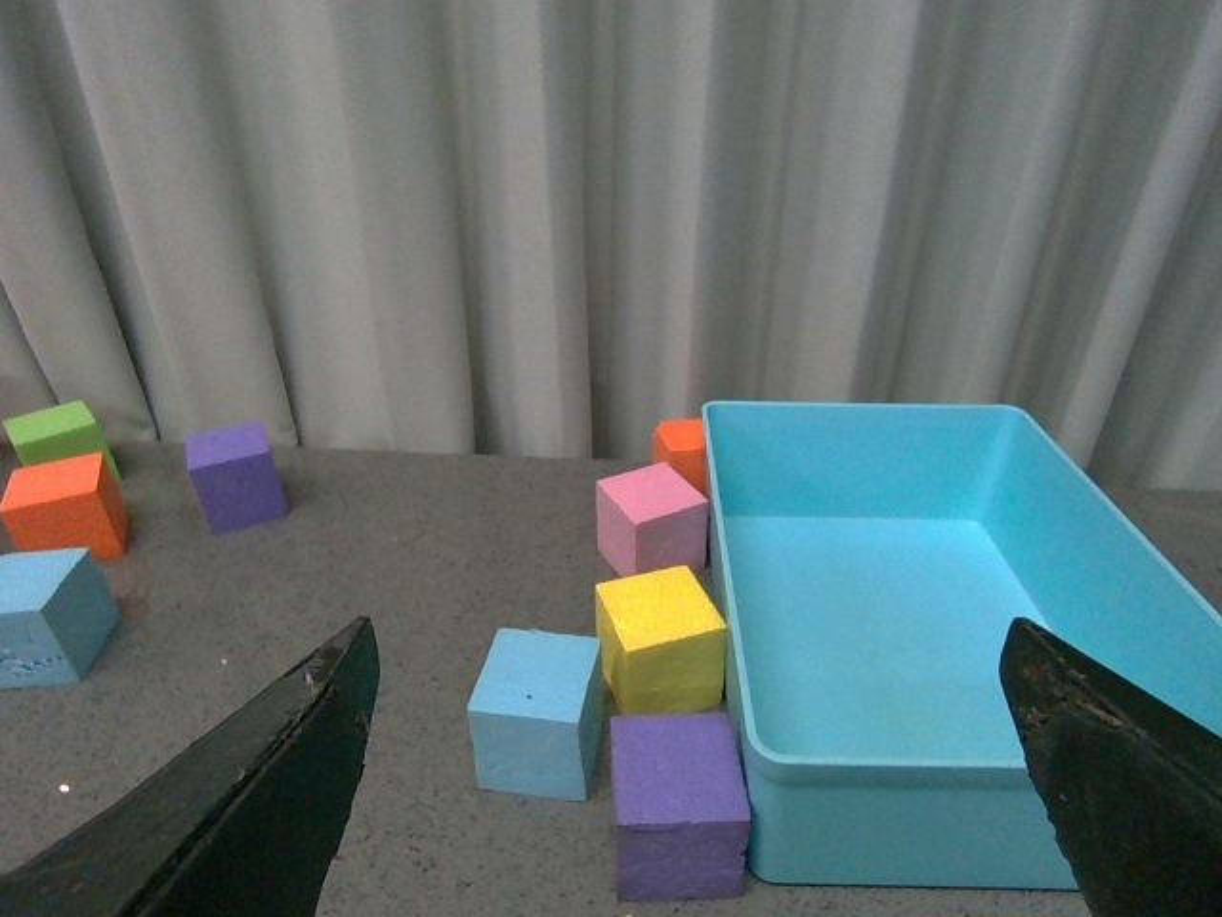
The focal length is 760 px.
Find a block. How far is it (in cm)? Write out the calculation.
Location: (537, 698)
Edge pixels: (526, 792), (544, 633)
Apparent span = sqrt((544 - 526)^2 + (792 - 633)^2) = 160 px
Real span: about 8.3 cm
Distance from the camera = focal length * real span / apparent span = 760 * 8.3 / 160 = 39.4 cm
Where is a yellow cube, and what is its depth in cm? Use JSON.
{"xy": [659, 625], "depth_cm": 42.3}
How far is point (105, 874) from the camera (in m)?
0.059
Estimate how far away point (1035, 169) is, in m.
0.564
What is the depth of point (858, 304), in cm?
63.0
